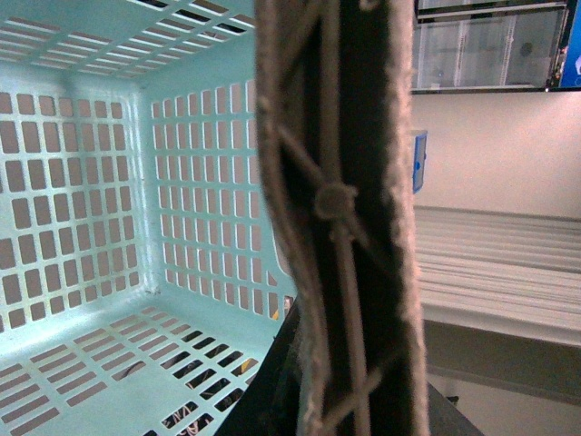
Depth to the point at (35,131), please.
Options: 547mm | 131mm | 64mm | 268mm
268mm
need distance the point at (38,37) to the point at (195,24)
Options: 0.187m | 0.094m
0.094m
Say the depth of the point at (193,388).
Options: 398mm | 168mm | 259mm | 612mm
259mm
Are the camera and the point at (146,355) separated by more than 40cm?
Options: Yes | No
No
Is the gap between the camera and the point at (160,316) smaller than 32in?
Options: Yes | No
Yes
